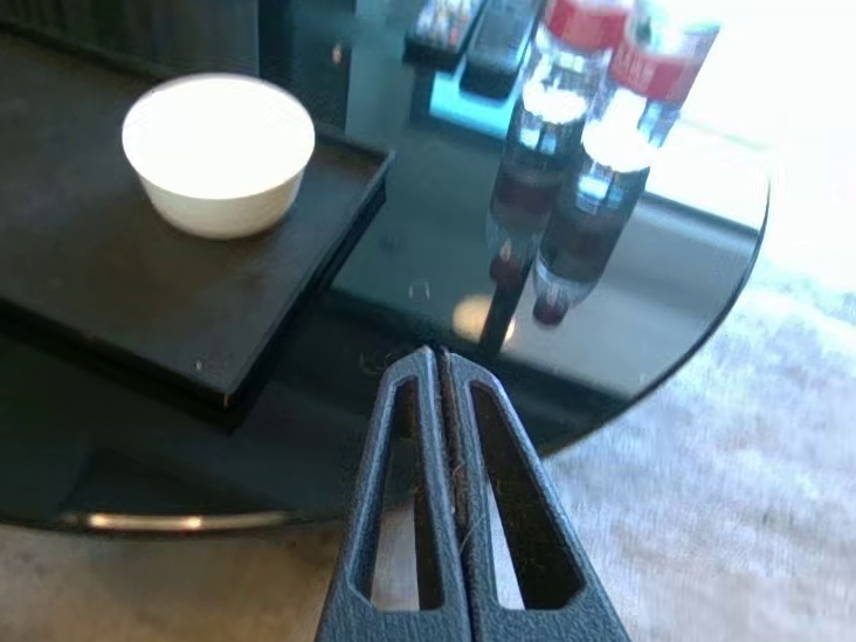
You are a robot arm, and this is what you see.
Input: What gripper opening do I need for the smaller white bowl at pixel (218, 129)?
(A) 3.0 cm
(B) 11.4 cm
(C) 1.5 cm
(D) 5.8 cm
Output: B
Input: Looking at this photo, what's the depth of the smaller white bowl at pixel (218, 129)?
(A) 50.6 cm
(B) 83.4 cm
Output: A
